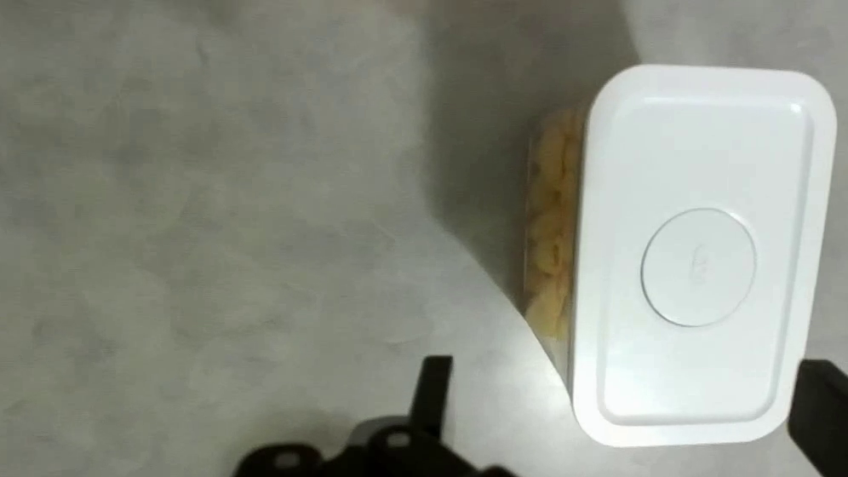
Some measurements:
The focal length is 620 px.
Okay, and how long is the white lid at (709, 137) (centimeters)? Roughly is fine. Around 16cm long.
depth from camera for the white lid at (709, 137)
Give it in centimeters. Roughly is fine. That's 25cm.
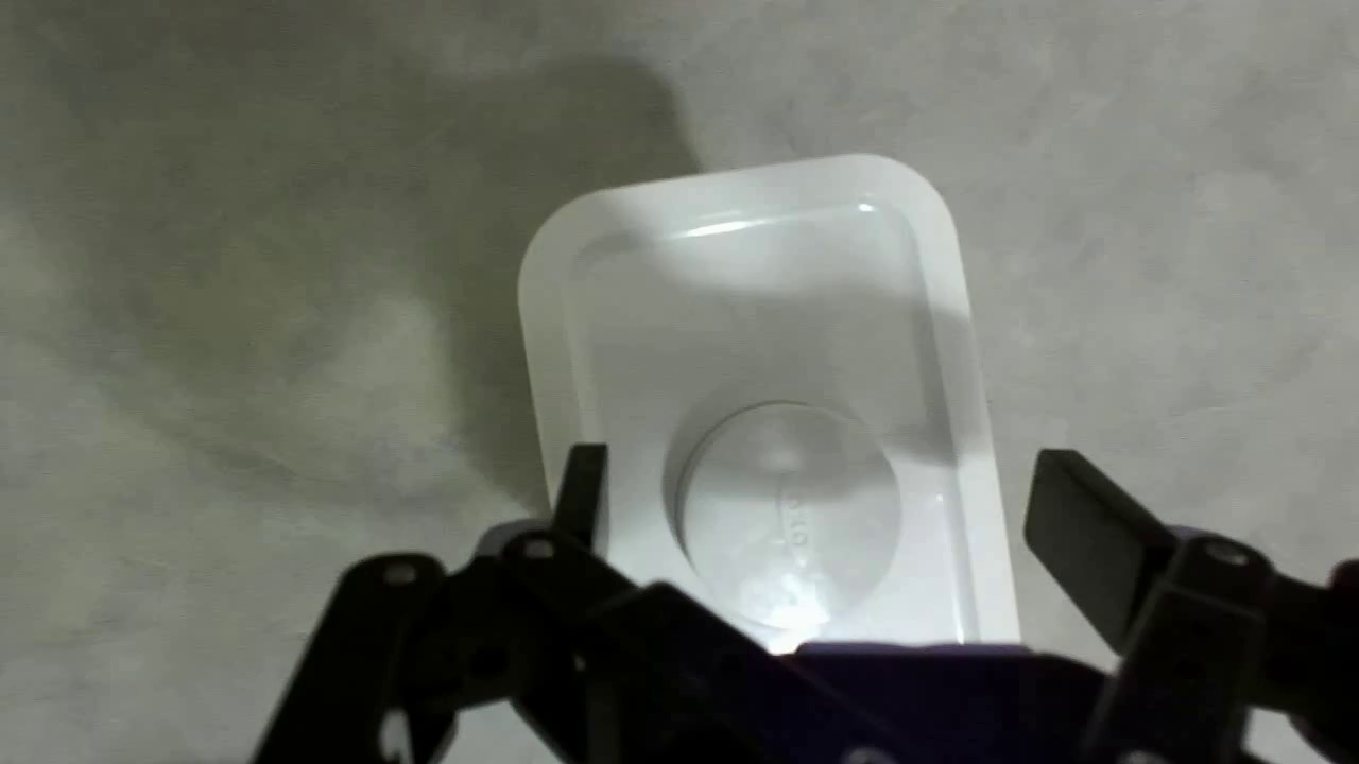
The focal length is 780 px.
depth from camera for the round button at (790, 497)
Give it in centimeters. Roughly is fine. That's 18cm.
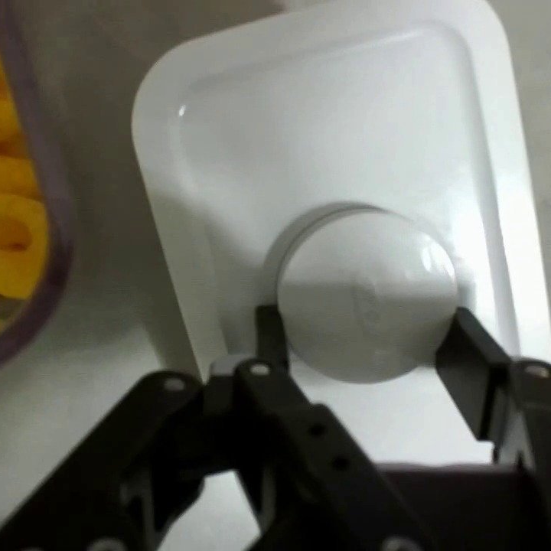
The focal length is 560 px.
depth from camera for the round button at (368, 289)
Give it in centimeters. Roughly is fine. That's 16cm.
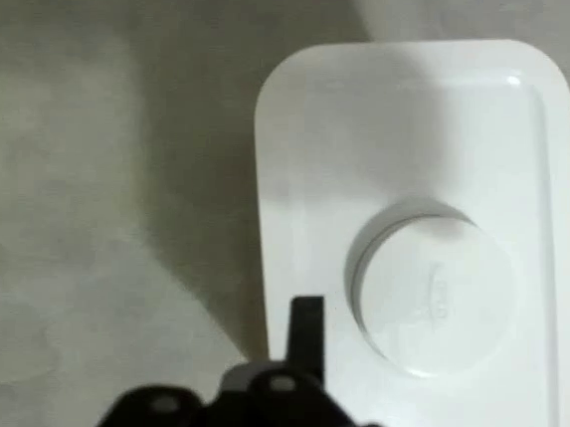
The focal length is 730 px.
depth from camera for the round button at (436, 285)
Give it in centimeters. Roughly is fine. That's 23cm.
